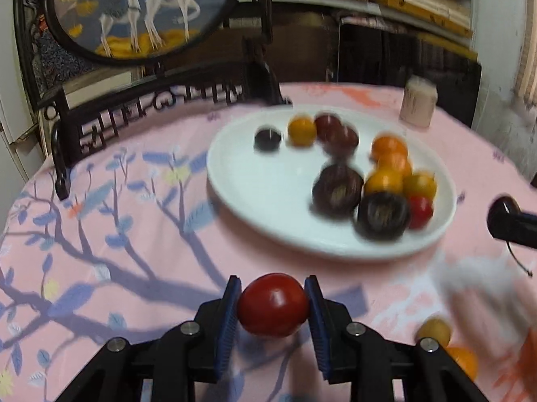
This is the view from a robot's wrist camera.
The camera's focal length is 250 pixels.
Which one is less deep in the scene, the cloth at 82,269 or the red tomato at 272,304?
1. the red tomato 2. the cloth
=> 1. the red tomato
